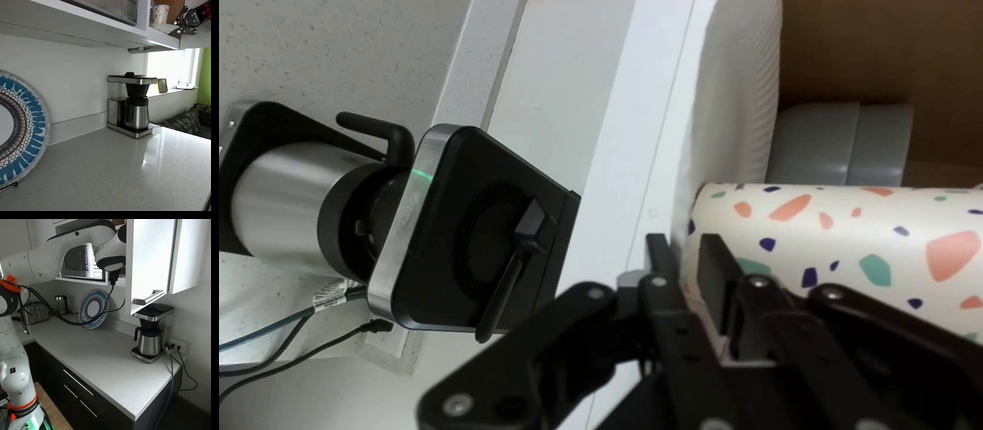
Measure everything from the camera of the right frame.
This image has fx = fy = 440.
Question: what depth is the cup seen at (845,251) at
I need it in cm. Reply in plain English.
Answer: It's 15.6 centimeters away.

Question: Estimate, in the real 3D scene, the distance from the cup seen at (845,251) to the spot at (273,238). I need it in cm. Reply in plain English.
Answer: Approximately 52.9 centimeters.

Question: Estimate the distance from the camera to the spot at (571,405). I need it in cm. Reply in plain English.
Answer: Roughly 11.1 centimeters.

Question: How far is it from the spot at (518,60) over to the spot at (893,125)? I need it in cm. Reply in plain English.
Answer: I get 57.0 centimeters.

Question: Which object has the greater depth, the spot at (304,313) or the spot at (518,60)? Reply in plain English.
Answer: The spot at (518,60) is farther.

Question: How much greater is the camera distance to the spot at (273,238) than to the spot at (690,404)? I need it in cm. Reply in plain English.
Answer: 38.6 centimeters behind.

